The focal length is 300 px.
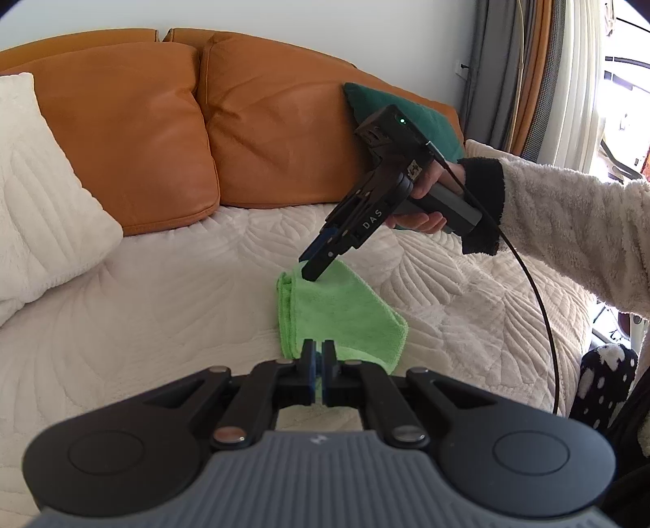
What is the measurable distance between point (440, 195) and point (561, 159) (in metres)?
1.350

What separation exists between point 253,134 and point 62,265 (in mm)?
418

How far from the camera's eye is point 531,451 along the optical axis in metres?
0.045

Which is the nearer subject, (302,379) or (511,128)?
(302,379)

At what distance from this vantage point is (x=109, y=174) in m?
0.346

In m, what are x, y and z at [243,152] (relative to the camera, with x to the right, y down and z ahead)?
(-0.143, -0.227, 0.522)

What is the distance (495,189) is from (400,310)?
0.188 m

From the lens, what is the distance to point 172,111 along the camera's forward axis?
1.385 feet

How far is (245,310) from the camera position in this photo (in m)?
0.302

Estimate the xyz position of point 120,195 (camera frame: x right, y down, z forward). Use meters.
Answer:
(-0.287, -0.113, 0.357)

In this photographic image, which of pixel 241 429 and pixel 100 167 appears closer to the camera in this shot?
pixel 241 429

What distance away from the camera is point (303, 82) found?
0.565 m

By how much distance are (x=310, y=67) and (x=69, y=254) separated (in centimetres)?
61.3

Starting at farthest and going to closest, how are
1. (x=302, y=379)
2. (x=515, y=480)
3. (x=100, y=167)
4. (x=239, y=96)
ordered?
1. (x=239, y=96)
2. (x=100, y=167)
3. (x=302, y=379)
4. (x=515, y=480)

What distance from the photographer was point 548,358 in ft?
1.012

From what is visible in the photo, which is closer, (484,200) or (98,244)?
(98,244)

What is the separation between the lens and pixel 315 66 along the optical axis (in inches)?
22.98

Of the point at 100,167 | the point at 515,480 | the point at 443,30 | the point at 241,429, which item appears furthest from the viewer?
the point at 443,30

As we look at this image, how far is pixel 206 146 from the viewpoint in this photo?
478mm

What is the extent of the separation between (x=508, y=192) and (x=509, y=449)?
0.342 meters

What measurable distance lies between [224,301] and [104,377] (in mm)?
149

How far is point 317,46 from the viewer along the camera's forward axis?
30.98 inches

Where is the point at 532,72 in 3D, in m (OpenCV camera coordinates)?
(0.980, -0.934, 0.901)
